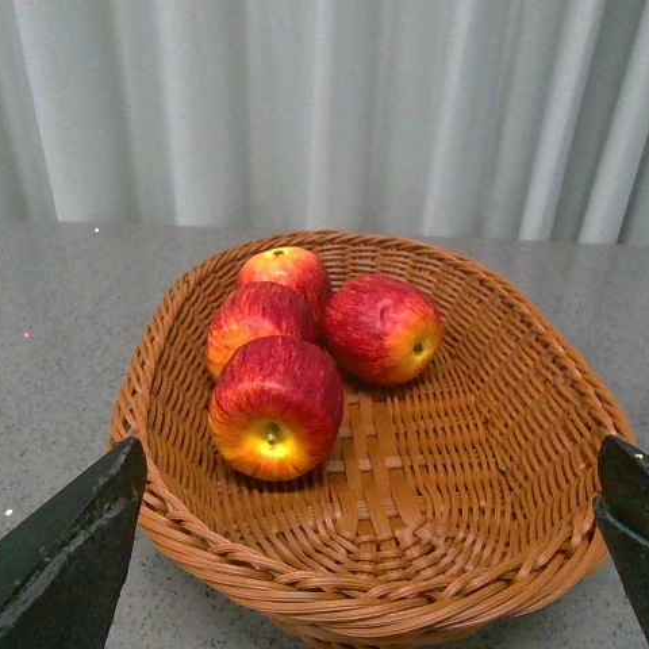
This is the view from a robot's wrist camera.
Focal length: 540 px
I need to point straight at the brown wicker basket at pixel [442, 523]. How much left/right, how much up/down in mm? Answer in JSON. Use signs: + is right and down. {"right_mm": 53, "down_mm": 139}
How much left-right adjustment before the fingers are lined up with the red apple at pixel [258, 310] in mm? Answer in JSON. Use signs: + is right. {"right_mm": -40}
